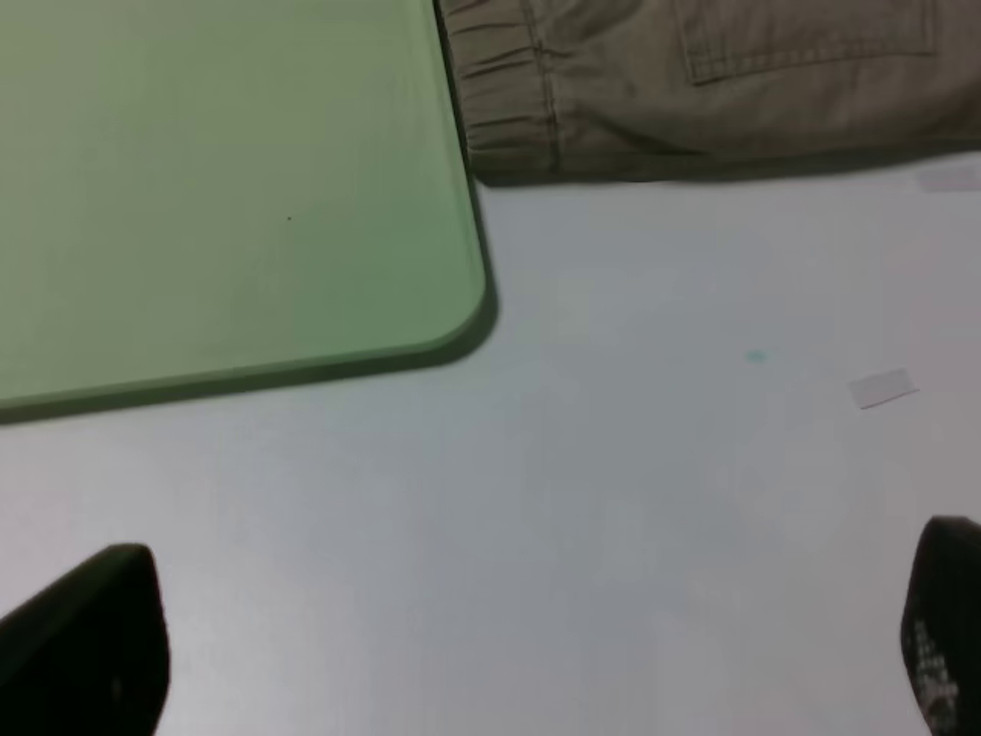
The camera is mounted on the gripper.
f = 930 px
Current distance from fingertips to the khaki jeans located at (577, 88)? Answer: 37.0 centimetres
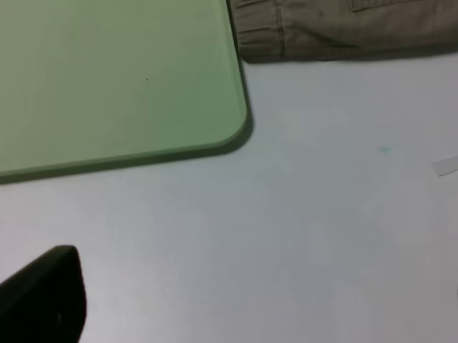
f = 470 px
Current distance from fingertips to the khaki jeans located at (293, 13)? Answer: 36.9 centimetres
